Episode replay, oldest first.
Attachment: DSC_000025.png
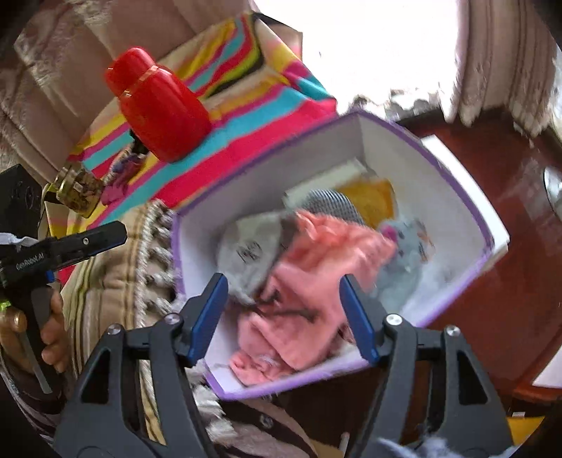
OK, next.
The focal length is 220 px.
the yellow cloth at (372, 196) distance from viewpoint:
29 centimeters
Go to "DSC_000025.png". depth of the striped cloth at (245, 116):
34 centimeters
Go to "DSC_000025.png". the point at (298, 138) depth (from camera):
26 centimeters
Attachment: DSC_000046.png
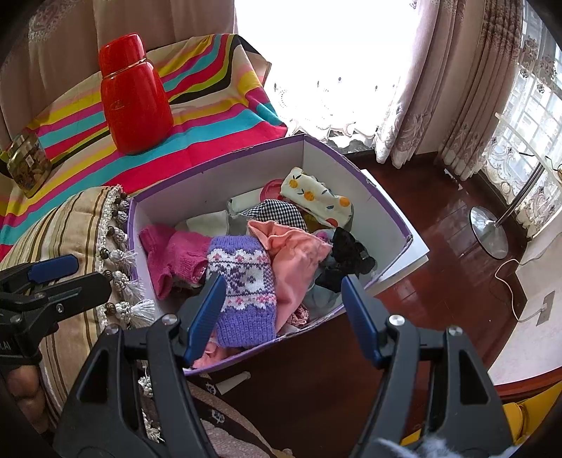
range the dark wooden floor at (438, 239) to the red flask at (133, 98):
139 centimeters
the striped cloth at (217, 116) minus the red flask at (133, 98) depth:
14 centimeters
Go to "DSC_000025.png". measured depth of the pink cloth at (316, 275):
21 centimeters
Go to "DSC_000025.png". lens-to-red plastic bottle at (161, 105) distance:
27 centimeters
